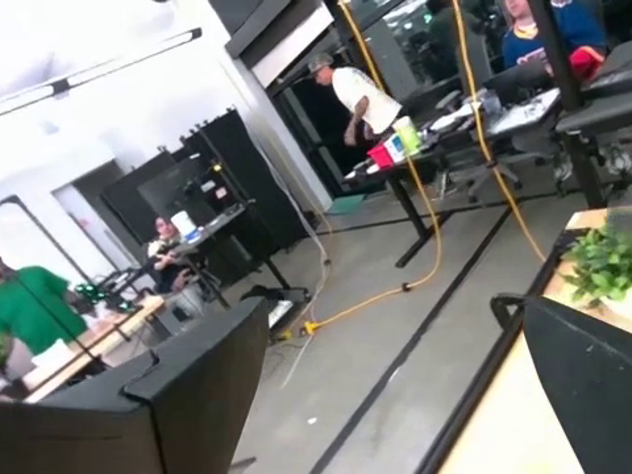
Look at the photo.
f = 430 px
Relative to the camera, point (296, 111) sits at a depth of 551.8 cm.
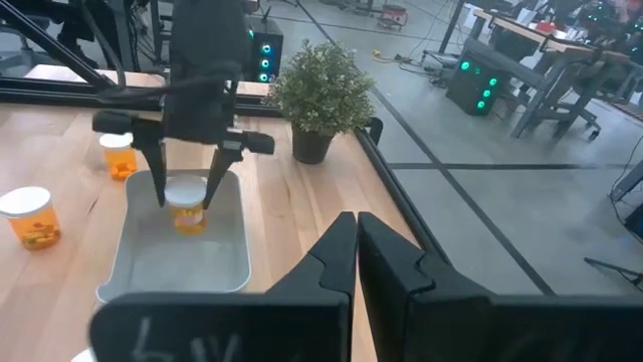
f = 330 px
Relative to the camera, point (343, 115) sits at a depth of 53.1 cm.
